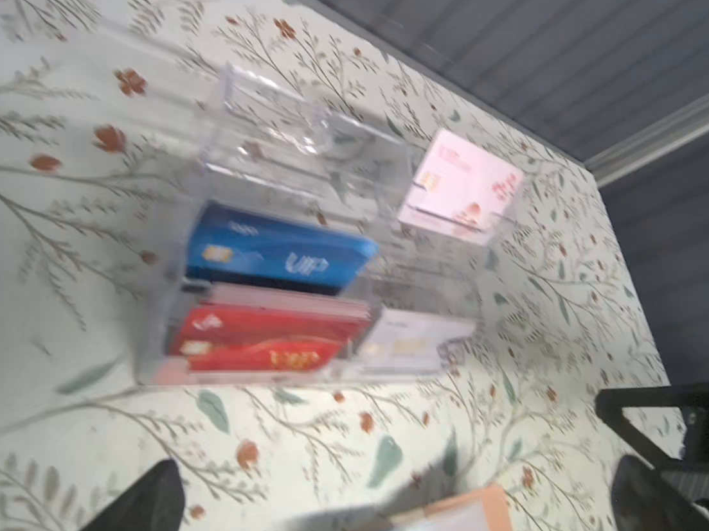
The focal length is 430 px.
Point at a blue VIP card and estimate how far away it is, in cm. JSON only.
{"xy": [251, 248], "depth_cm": 19.7}
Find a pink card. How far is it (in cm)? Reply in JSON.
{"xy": [465, 184], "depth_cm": 27.6}
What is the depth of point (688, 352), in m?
0.68
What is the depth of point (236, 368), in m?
0.21
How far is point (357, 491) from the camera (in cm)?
25.0
